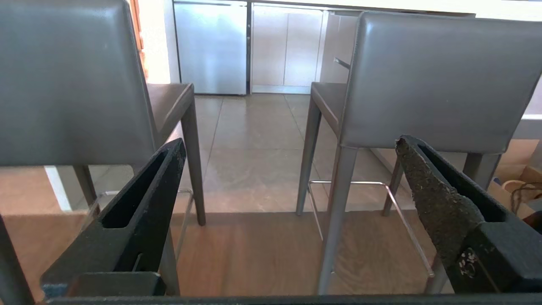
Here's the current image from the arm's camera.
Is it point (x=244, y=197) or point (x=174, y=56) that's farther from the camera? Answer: Point (x=174, y=56)
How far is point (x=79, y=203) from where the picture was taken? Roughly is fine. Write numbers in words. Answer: One hundred fourteen centimetres
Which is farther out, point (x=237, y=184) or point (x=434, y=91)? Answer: Point (x=237, y=184)
